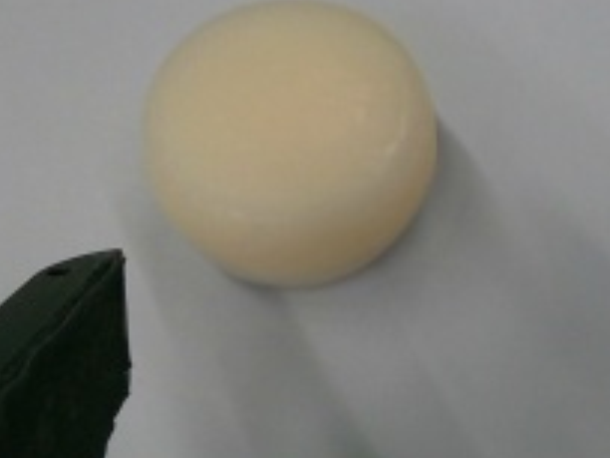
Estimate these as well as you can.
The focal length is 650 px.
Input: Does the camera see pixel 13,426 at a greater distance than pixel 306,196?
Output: No
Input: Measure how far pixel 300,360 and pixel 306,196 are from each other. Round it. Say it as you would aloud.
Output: Four centimetres
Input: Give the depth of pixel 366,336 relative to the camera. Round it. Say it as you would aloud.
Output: Fifteen centimetres
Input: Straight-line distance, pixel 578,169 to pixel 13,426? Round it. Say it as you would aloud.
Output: Fourteen centimetres
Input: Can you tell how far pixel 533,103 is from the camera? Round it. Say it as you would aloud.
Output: Seventeen centimetres
